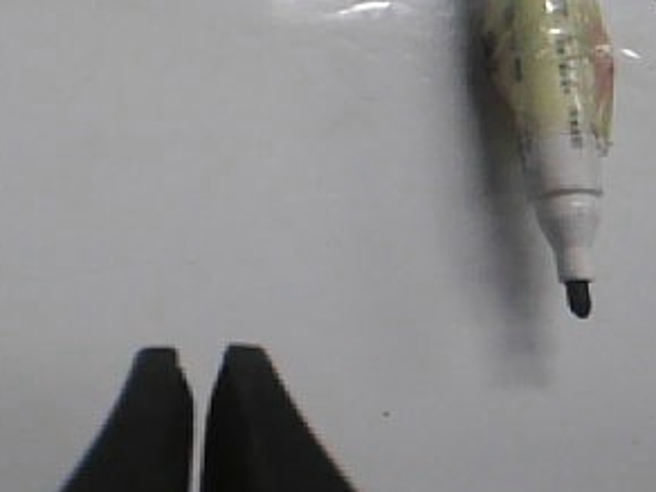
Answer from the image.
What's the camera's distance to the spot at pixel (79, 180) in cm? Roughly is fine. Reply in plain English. The spot at pixel (79, 180) is at a depth of 26cm.
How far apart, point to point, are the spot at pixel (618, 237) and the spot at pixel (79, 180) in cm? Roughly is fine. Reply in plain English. Measured point to point, the spot at pixel (618, 237) and the spot at pixel (79, 180) are 13cm apart.
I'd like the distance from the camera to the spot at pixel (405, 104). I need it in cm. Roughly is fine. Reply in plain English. The distance between the lens and the spot at pixel (405, 104) is 27cm.
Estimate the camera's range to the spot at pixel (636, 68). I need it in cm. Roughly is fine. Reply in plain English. The spot at pixel (636, 68) has a depth from the camera of 28cm.
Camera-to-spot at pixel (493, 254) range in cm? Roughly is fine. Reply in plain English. The depth at the spot at pixel (493, 254) is 26cm.
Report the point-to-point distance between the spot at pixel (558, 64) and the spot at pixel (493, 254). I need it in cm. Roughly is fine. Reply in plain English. A straight line from the spot at pixel (558, 64) to the spot at pixel (493, 254) would be 5cm long.
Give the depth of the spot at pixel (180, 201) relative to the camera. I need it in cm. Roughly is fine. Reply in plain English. From the lens, the spot at pixel (180, 201) is about 26cm away.
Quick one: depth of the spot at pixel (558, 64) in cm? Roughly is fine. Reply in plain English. The spot at pixel (558, 64) lies at roughly 25cm from the camera.
